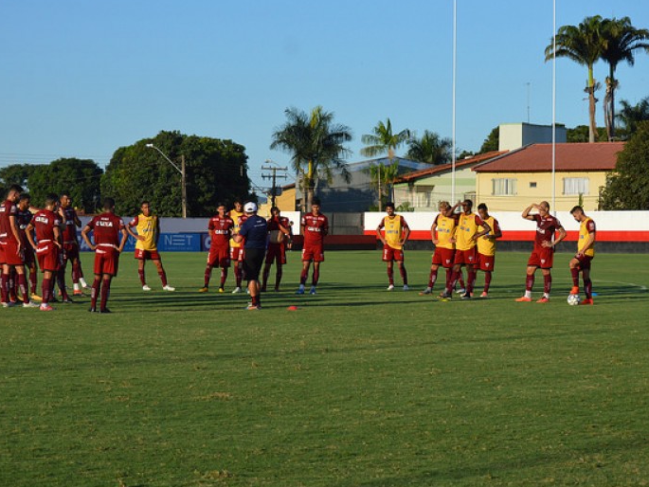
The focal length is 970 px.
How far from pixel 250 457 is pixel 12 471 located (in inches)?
59.1

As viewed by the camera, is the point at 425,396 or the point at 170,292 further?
the point at 170,292

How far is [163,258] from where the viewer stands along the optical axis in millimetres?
44106

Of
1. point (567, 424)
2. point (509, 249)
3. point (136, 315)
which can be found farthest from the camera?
point (509, 249)

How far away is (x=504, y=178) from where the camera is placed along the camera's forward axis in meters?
72.3

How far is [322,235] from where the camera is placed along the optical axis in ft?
71.6

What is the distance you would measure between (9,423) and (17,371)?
2.52m

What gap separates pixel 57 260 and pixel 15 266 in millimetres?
882

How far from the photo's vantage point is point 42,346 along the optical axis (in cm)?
1173

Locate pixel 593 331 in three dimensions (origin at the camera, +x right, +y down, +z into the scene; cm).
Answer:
(385, 125, 1397)

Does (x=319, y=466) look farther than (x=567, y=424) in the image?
No

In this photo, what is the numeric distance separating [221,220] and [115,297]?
127 inches

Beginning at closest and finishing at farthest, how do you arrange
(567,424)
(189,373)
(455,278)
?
(567,424)
(189,373)
(455,278)

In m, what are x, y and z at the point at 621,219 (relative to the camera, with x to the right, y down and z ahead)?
(16.53, -1.35, 54.46)

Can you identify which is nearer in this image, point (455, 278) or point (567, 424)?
point (567, 424)

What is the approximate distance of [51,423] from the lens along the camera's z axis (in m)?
7.36

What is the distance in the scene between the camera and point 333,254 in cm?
5098

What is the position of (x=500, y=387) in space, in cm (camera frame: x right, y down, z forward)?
(166, 135, 916)

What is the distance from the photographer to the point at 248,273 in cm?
1637

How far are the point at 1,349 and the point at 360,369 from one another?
14.5 ft

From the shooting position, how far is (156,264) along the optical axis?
863 inches

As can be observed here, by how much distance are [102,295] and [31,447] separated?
31.2 ft

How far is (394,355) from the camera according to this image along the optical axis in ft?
36.7
